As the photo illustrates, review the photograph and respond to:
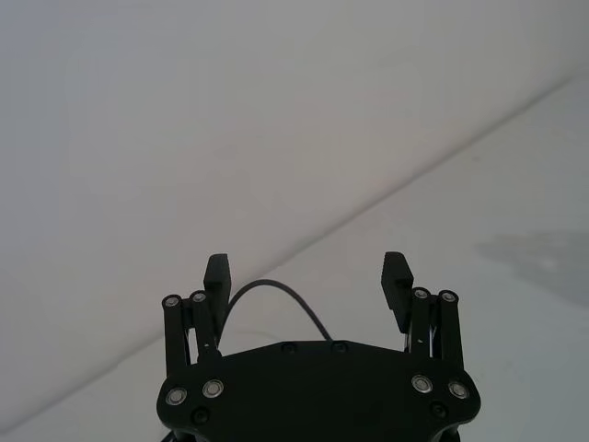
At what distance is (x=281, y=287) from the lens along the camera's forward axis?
401 millimetres

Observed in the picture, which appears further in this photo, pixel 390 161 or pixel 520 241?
pixel 390 161

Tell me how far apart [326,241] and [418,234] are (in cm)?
11.0

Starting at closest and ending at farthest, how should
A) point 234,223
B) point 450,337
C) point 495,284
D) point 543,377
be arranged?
1. point 450,337
2. point 543,377
3. point 495,284
4. point 234,223

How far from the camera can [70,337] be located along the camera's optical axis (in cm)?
33.0

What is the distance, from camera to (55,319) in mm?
316

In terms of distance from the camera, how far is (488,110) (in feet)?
1.880

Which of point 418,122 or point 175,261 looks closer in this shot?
point 175,261

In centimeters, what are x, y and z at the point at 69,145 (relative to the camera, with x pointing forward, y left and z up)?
(27.7, 17.3, 5.9)

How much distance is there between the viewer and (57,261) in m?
0.295

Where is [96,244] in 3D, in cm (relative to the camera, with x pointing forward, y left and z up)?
(30.8, 16.9, -1.9)

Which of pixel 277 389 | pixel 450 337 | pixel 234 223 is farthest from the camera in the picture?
pixel 234 223

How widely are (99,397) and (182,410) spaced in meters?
0.312

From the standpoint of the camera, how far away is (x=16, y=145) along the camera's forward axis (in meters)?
0.256

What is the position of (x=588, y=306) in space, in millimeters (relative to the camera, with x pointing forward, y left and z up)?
(271, -223, -63)

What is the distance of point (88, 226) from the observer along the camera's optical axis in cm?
30.0

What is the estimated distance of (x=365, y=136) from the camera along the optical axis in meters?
0.445

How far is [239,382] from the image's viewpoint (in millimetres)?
102

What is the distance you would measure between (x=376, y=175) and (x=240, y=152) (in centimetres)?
20.5

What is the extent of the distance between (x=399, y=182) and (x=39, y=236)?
430 millimetres

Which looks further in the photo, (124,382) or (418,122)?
(418,122)

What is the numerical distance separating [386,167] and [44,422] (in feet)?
1.528

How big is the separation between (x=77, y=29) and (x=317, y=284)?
0.305 meters
